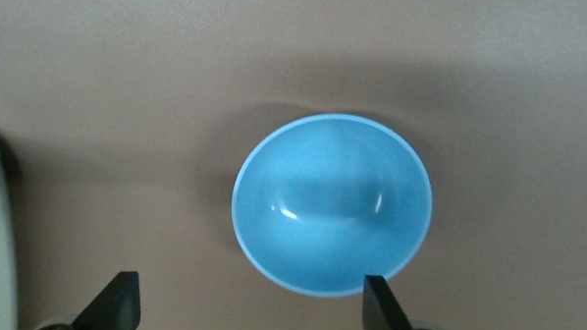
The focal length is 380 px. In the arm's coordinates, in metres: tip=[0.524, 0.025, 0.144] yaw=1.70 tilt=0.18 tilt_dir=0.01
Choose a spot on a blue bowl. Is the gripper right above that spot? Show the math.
Blue bowl: pixel (333, 198)
Spot straight below the gripper: (266, 185)
Offset right in the picture ≈ 0.052 m
Offset up in the picture ≈ -0.016 m
Picture right, in the arm's axes = (cos(yaw), sin(yaw)) = (cos(1.70), sin(1.70)) = (-0.129, 0.992)
Picture up, in the arm's axes = (-sin(yaw), cos(yaw)) = (-0.992, -0.129)
Move = offset right * picture right + offset up * picture up = 0.052 * (-0.129, 0.992) + (-0.016) * (-0.992, -0.129) = (0.009, 0.054) m
Goal = tip + move = (0.524, 0.025) + (0.009, 0.054) = (0.533, 0.079) m
Distance to move = sqrt(0.009^2 + 0.054^2) = 0.055 m
Lined up (within 0.02 m)? 0.055 >= 0.02, so no
